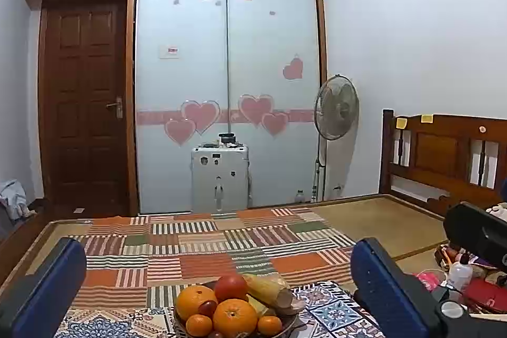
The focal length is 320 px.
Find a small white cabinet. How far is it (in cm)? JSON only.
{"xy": [219, 178], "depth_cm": 205.0}
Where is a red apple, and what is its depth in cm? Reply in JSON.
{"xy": [232, 286], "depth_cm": 45.1}
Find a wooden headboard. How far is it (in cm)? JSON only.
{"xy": [482, 157], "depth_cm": 111.5}
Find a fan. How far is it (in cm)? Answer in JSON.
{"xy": [336, 109], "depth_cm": 200.1}
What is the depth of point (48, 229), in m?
1.304
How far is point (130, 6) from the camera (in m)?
2.152
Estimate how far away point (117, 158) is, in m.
2.839
